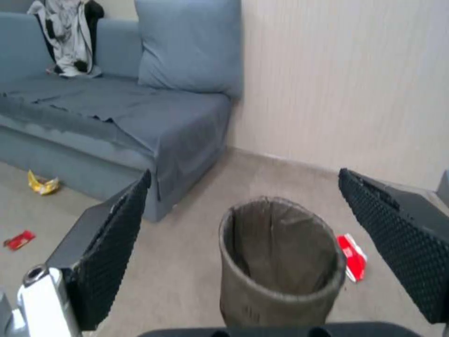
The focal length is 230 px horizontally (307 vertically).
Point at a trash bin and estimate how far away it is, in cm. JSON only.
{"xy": [284, 261], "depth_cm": 60.0}
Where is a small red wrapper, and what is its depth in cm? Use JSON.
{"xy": [14, 244], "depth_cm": 80.4}
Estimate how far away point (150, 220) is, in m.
0.96
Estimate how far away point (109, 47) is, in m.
1.58
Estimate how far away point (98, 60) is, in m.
1.64
